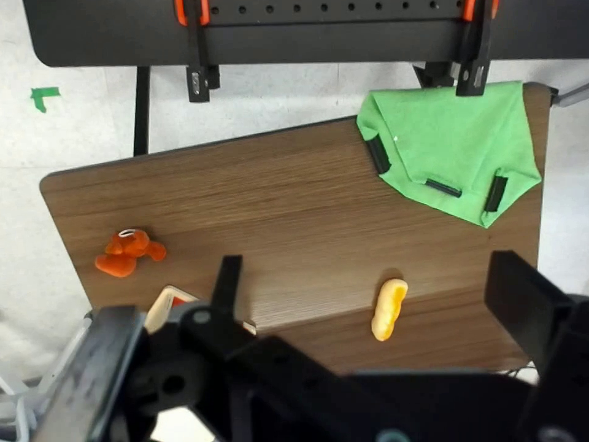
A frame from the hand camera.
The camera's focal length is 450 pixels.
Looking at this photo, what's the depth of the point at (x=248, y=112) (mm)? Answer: 1240 mm
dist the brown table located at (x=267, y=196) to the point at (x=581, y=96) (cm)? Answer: 104.9 cm
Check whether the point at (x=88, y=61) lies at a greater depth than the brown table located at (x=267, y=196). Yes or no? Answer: no
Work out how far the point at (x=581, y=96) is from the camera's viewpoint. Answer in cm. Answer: 119.4 cm
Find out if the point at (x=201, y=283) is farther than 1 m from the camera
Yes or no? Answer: no
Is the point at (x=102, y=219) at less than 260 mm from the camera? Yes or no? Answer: no
